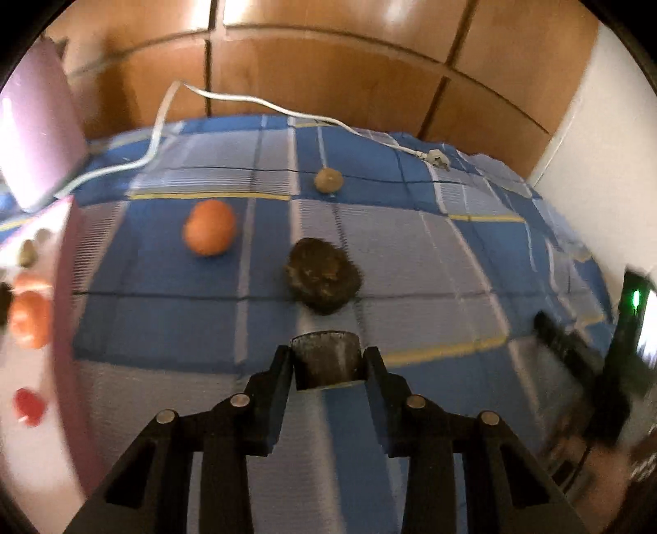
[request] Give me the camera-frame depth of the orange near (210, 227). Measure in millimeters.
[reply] 150 millimeters.
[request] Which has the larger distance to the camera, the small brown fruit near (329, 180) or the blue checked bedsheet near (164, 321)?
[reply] My answer is the small brown fruit.
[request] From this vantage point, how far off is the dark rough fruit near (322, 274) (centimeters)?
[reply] It's 14.9 centimeters away.
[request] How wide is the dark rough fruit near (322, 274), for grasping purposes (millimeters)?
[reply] It's about 48 millimeters across.
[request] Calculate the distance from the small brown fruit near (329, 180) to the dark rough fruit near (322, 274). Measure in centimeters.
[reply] That's roughly 12.0 centimeters.
